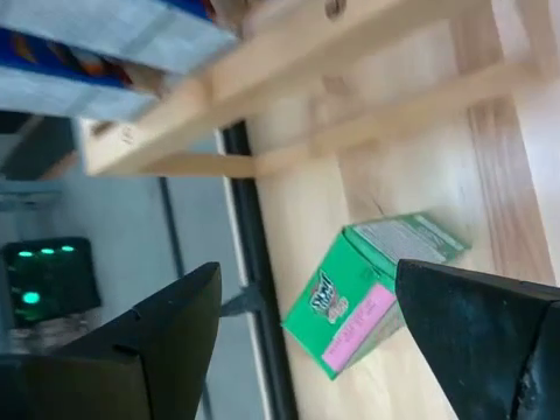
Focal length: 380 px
Point x=39, y=201 or point x=41, y=368: which one is farther away from the camera? -> Point x=39, y=201
In this image, which is closer: point x=410, y=83 or point x=494, y=308? -> Point x=494, y=308
Depth to point x=506, y=34, please. -> 25.9 cm
What depth does the camera see point x=494, y=397 at? -> 6.9 cm
What distance separates point x=440, y=188 from the camera? -> 29.4 cm
